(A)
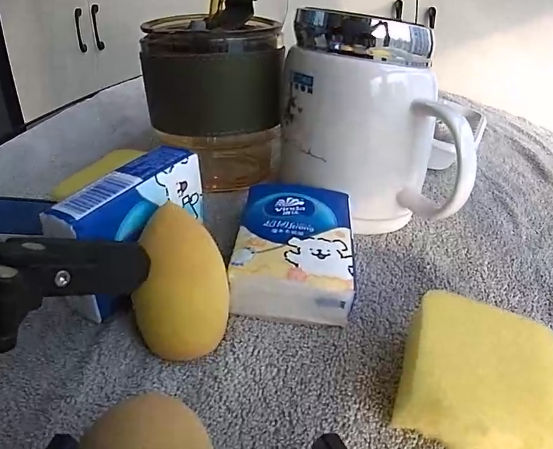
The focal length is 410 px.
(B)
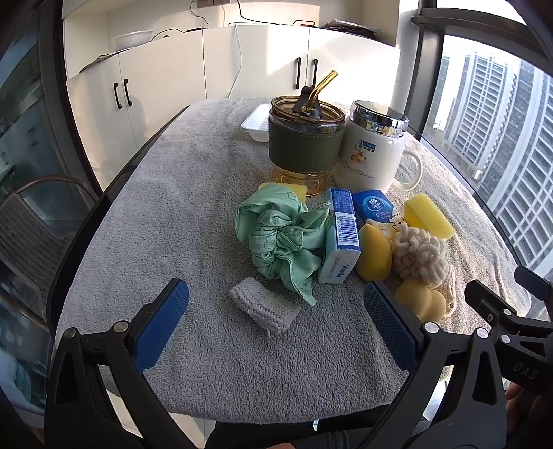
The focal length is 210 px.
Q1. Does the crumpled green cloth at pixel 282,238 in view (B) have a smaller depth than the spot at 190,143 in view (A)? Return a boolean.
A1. true

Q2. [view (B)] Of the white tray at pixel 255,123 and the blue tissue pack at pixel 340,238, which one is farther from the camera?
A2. the white tray

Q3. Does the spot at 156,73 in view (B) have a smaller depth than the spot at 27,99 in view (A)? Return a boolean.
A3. true

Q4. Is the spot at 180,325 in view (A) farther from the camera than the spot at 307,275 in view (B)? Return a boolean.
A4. false

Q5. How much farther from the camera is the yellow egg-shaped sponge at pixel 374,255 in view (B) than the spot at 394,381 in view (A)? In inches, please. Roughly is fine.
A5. 1 inch

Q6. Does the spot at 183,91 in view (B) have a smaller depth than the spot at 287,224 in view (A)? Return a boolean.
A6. false

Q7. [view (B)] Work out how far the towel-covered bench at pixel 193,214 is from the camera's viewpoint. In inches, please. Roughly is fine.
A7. 10 inches

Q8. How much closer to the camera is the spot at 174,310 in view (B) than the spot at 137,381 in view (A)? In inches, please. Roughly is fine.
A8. 2 inches

